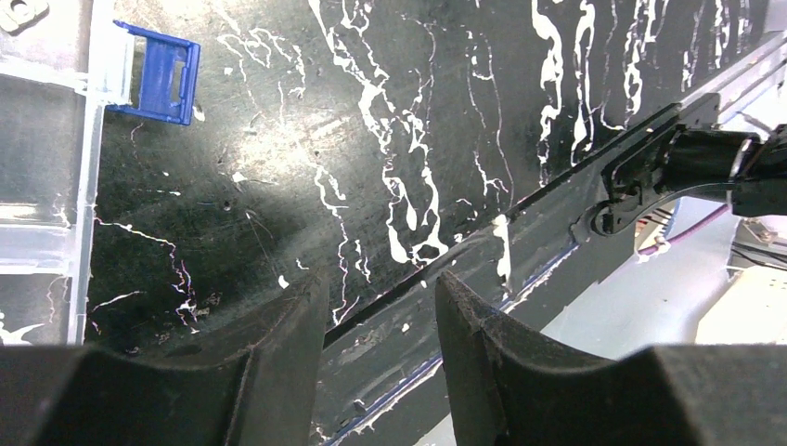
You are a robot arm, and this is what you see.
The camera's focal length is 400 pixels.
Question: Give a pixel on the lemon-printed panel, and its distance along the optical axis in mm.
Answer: This image doesn't seem to have a lemon-printed panel in it.

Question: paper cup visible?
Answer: no

Question: Exercise: find the lateral displacement from the fingertips to the blue latch at pixel (159, 75).
Answer: left: 69 millimetres

